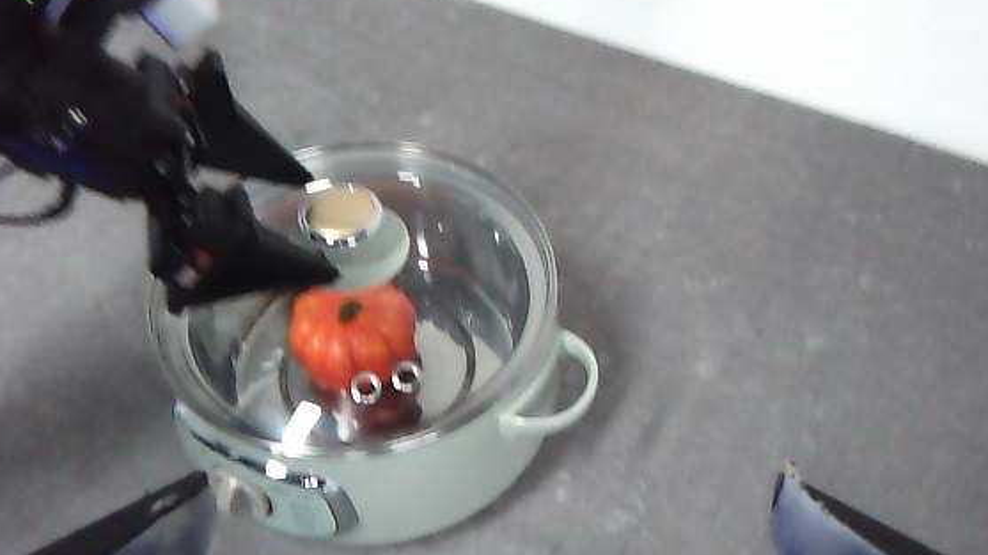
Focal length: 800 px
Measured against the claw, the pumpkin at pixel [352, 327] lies left.
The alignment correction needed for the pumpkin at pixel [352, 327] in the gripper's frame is 88 mm left and 99 mm down.
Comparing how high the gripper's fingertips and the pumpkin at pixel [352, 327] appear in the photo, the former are lower.
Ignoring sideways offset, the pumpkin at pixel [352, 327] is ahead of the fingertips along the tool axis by 347 mm.
